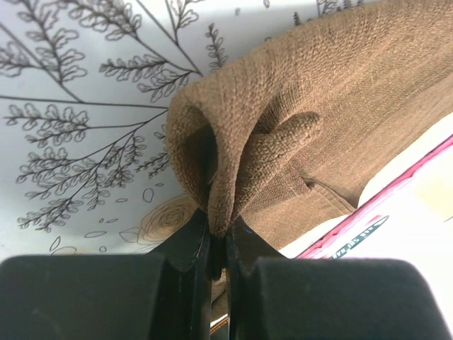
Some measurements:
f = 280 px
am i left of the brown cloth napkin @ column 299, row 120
yes

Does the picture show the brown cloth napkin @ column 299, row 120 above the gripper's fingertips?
yes

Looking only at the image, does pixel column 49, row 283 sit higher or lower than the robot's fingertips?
lower

